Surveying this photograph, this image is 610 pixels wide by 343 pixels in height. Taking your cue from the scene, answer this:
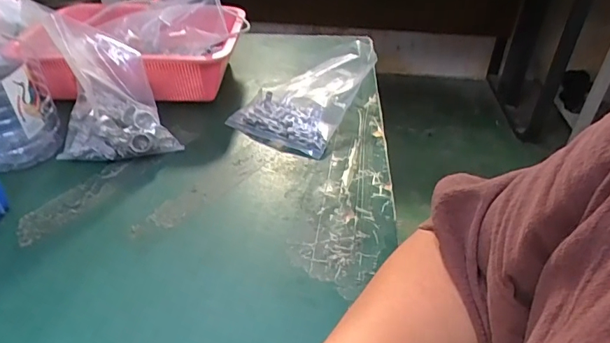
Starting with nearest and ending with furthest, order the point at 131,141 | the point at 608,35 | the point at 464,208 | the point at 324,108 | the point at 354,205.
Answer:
the point at 464,208
the point at 354,205
the point at 131,141
the point at 324,108
the point at 608,35

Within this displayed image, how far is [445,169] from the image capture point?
5.729 ft

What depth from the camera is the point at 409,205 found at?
1.542 meters

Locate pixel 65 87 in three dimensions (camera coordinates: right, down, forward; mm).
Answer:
(-302, -106, 572)

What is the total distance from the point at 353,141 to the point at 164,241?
0.256 metres

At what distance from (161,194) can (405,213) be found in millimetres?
1166

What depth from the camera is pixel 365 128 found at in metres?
0.583

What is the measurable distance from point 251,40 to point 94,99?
315 mm

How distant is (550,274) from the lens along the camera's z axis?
0.217 m

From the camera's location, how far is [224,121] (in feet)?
1.968

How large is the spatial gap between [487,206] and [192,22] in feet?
1.645

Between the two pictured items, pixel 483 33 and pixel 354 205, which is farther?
pixel 483 33

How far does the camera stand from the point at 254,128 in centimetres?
56.9

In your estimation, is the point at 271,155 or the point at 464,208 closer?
the point at 464,208

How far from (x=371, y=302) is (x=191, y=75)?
1.311ft

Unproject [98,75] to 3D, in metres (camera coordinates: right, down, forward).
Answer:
(-0.228, -0.106, 0.502)

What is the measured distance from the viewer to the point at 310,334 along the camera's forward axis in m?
0.346

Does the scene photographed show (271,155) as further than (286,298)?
Yes

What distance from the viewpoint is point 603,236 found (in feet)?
0.622

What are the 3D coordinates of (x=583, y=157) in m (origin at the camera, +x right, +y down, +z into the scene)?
(0.135, -0.007, 0.219)

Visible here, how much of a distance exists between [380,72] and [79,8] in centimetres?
172.9

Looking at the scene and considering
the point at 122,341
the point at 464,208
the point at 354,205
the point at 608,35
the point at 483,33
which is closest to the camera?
the point at 464,208

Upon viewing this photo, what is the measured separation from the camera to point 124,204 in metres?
0.463
